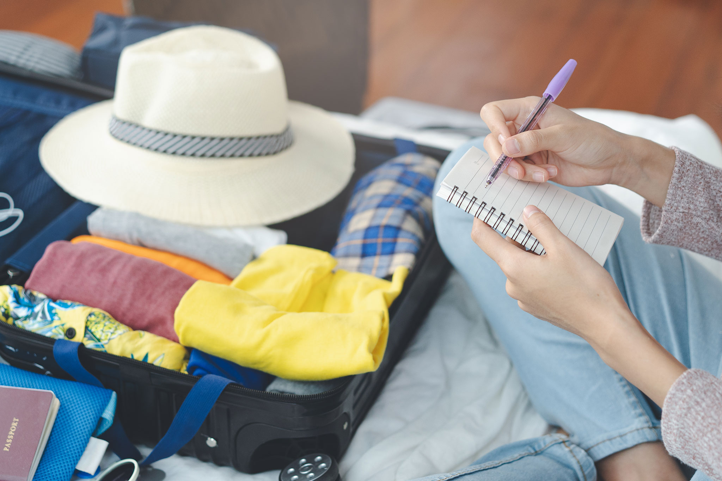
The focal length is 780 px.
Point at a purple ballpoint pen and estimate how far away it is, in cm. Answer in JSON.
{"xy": [536, 115], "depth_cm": 64.9}
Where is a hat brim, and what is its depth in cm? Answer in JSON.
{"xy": [200, 176], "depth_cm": 87.7}
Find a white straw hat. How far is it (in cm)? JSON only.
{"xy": [202, 136], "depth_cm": 86.8}
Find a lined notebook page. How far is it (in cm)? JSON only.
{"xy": [522, 195], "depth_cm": 64.1}
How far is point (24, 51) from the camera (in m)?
1.046
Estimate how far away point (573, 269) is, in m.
0.595
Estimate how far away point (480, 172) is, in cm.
64.0
